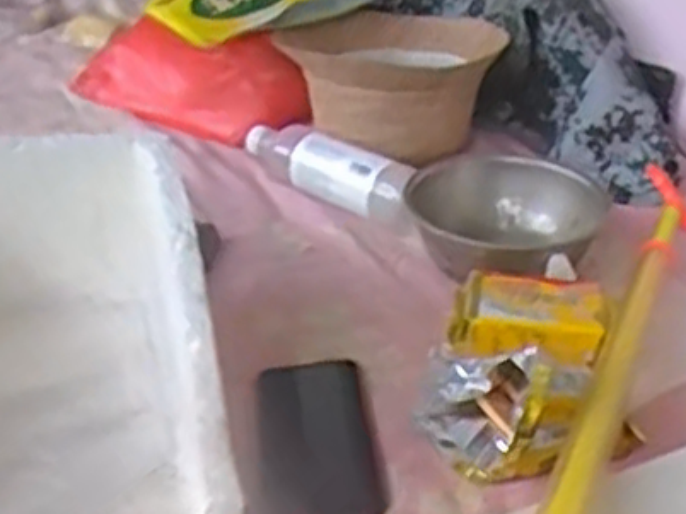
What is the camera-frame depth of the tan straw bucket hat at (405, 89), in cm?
117.4
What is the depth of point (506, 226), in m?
0.920
